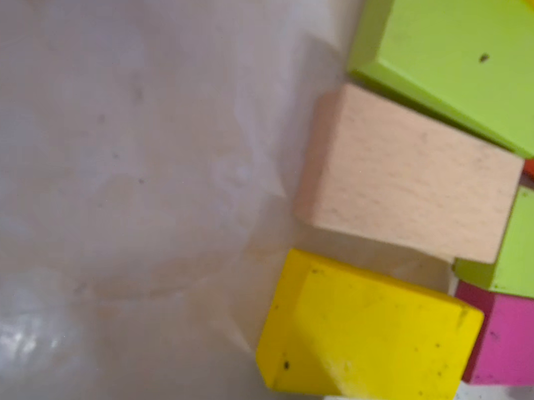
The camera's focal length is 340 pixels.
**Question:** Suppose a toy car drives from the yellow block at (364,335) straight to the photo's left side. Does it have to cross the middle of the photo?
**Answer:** Yes.

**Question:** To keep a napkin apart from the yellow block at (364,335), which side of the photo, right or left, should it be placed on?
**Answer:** Left.

